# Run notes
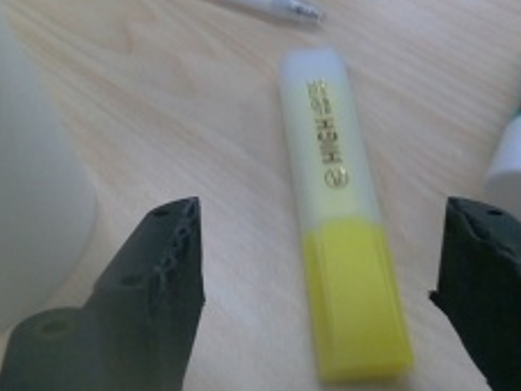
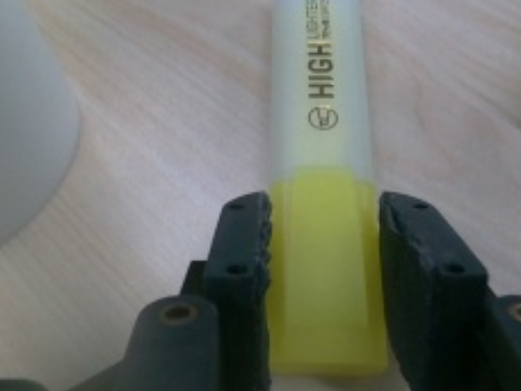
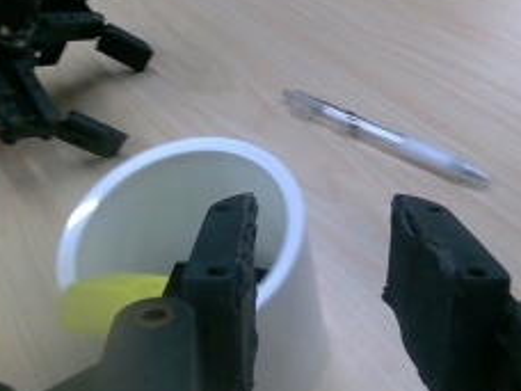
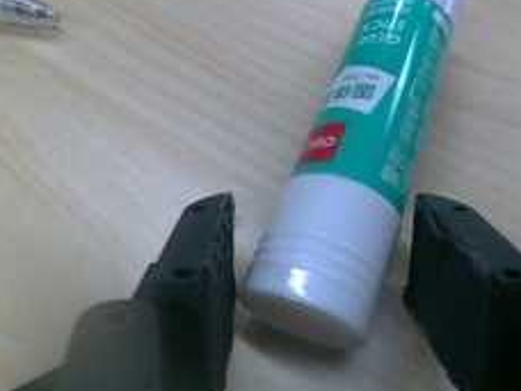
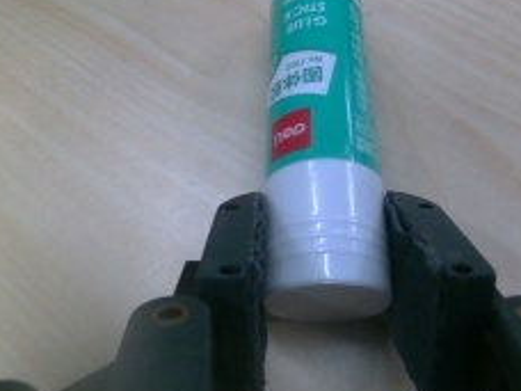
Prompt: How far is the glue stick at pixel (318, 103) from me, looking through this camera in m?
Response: about 0.093 m

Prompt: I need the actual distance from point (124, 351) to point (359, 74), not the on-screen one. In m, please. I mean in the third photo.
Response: about 0.319 m

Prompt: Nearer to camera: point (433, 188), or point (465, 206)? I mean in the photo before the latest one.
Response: point (465, 206)

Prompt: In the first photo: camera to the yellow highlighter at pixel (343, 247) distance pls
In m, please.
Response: about 0.135 m

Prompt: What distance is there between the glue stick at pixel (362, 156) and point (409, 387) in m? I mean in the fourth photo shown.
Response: about 0.047 m

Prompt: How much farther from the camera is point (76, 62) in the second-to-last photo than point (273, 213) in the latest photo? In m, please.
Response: 0.057 m

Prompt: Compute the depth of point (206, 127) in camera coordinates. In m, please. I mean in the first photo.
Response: about 0.186 m

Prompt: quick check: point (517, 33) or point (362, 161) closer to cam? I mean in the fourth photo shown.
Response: point (362, 161)

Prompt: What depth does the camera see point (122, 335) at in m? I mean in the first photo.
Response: about 0.071 m

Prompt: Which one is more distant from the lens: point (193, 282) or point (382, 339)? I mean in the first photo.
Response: point (382, 339)

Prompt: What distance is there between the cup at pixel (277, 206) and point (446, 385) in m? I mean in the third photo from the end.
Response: about 0.107 m

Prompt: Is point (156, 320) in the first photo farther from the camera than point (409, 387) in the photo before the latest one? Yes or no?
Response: no

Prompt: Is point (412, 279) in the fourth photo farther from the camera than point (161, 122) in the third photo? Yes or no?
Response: no

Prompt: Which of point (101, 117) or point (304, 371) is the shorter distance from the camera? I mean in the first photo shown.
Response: point (304, 371)

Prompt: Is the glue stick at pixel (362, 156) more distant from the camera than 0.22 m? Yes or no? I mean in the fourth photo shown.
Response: no

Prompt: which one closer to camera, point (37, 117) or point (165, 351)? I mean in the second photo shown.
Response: point (165, 351)

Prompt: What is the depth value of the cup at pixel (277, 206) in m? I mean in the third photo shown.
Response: about 0.180 m

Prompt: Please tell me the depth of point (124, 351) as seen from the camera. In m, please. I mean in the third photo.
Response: about 0.064 m

